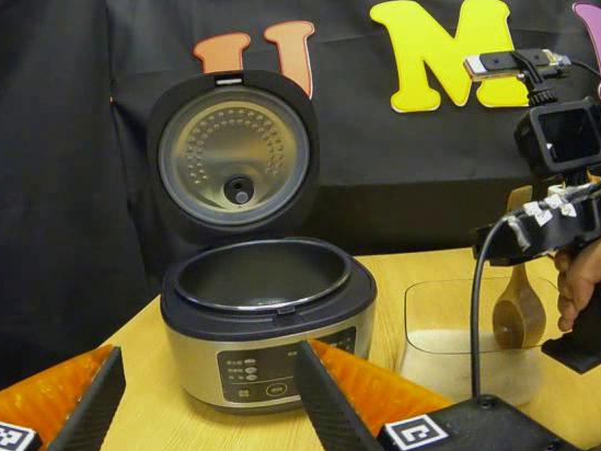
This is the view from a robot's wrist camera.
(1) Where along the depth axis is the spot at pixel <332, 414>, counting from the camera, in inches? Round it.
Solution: Maybe 4 in.
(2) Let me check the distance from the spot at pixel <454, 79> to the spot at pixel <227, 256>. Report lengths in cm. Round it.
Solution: approx 61 cm
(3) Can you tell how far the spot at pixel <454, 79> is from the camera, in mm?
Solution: 623 mm from the camera.
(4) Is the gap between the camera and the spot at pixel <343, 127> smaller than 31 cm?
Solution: no
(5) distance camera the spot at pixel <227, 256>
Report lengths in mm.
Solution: Looks like 437 mm.
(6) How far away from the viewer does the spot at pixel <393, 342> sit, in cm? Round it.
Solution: Close to 45 cm.
